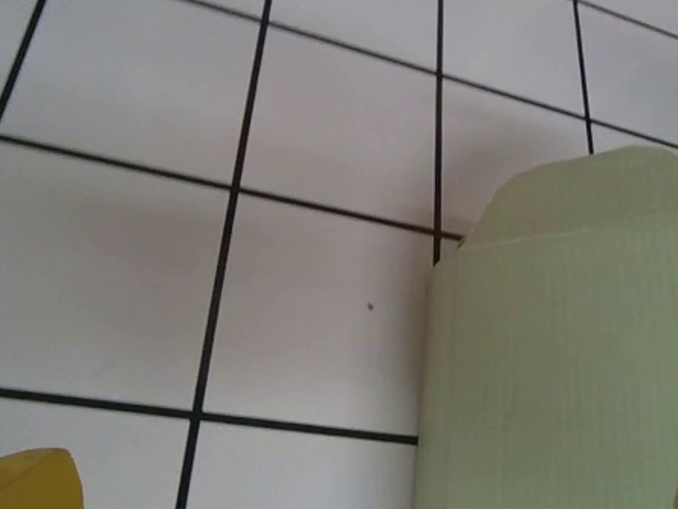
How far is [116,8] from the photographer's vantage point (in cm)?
29.3

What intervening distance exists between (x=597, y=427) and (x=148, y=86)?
0.769ft

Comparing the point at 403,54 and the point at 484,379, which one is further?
the point at 403,54

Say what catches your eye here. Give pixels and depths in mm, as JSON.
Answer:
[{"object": "box", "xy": [602, 411], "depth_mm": 187}]

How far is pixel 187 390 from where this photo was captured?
0.772ft

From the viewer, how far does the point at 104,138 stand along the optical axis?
10.44 inches

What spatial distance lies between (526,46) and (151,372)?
0.948 feet

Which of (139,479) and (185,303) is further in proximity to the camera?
(185,303)

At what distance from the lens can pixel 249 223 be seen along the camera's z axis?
0.270m

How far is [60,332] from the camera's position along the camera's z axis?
0.230m

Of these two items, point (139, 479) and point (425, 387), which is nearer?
point (139, 479)

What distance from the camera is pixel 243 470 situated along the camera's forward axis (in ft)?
0.755

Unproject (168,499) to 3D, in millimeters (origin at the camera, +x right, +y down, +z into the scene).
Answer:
(-61, 88, 219)

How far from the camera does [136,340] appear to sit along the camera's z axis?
9.34 inches

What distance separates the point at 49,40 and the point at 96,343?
0.462ft

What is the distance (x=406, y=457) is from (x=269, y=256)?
10.4 cm

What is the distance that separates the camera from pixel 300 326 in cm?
25.8

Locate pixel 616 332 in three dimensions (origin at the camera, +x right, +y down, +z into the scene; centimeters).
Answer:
(9.0, 2.5, 19.2)
